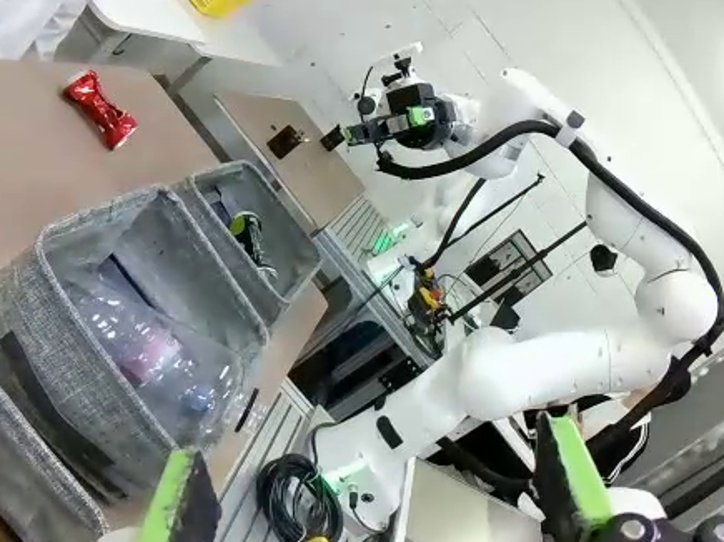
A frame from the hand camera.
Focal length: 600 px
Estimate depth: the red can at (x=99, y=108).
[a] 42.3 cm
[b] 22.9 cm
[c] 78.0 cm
[c] 78.0 cm
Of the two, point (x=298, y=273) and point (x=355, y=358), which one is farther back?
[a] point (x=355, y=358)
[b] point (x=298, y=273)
[a] point (x=355, y=358)
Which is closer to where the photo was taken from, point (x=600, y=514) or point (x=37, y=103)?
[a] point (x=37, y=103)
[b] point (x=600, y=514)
[b] point (x=600, y=514)
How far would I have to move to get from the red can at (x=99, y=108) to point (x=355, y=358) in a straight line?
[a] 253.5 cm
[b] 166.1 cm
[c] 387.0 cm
[b] 166.1 cm
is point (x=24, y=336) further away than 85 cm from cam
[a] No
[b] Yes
[a] No
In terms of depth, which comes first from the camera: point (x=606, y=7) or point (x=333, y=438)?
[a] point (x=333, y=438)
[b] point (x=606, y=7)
[a] point (x=333, y=438)
